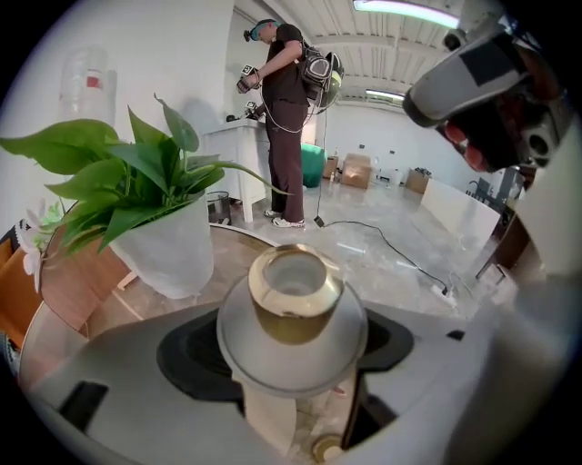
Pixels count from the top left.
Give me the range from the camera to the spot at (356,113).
~379 centimeters.
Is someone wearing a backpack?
Yes, the standing person is.
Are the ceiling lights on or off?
On
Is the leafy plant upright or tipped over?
The plant is standing upright in its pot.
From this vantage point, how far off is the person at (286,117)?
~71 centimeters.
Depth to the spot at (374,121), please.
~370 centimeters.
